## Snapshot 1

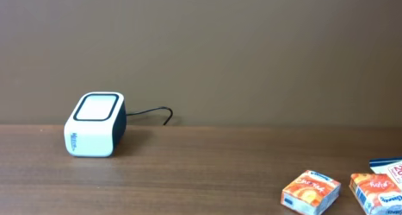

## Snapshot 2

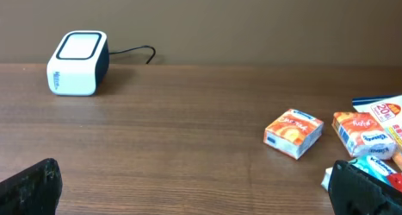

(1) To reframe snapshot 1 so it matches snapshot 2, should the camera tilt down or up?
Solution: down
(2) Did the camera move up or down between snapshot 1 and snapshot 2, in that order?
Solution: down
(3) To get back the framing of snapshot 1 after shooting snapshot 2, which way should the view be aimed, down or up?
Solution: up
